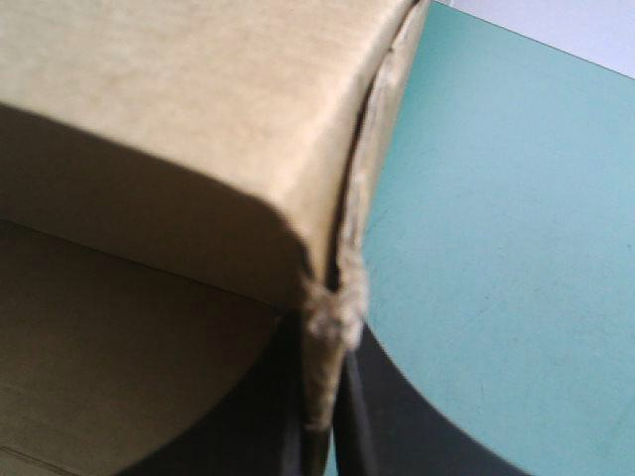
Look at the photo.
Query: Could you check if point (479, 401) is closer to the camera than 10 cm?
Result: nope
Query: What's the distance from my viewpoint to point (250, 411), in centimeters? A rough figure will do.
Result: The depth is 8 cm.
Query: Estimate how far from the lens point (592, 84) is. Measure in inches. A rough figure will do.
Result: 17 in.
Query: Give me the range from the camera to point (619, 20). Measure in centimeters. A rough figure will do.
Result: Roughly 50 cm.
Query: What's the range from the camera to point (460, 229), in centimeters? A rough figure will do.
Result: 31 cm.
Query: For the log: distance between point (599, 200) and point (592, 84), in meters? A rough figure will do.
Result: ~0.14 m
